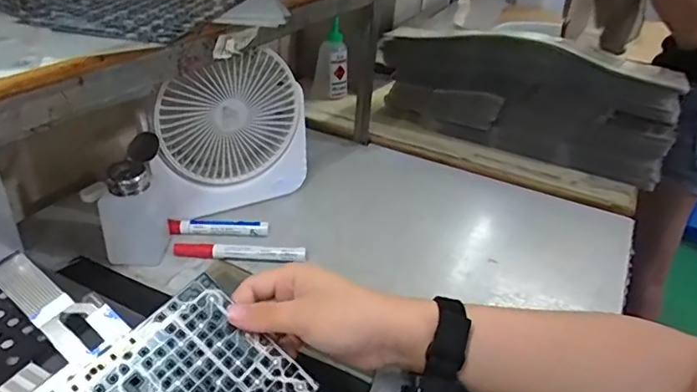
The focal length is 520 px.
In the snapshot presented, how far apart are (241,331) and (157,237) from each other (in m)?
0.217

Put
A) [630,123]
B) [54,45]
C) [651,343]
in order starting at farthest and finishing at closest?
1. [630,123]
2. [651,343]
3. [54,45]

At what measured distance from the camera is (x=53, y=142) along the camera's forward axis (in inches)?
25.81

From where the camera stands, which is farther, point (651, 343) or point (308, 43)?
point (308, 43)

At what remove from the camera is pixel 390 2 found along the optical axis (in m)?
1.385

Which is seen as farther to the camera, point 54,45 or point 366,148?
point 366,148

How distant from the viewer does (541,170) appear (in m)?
0.790

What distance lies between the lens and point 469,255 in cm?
59.8

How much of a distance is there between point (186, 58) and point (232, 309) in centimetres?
19.8

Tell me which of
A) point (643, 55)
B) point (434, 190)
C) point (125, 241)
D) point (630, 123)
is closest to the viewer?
point (125, 241)

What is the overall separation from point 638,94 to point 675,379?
1.639 ft

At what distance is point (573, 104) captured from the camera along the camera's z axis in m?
0.794

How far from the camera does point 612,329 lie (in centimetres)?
39.9

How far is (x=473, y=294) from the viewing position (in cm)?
55.3

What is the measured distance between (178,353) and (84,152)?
45.4 centimetres

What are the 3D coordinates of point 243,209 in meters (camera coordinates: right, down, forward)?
(-0.129, 0.016, 0.626)

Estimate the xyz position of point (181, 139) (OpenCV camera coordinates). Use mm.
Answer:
(-187, -64, 573)

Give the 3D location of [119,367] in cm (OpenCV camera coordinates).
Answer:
(-15.3, 11.5, 33.8)

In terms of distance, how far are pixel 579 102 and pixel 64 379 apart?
0.748 meters

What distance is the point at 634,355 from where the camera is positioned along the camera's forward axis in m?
0.381

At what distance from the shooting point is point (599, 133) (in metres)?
0.800

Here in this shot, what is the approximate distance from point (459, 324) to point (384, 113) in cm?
59.8

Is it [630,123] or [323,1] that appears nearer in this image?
[323,1]
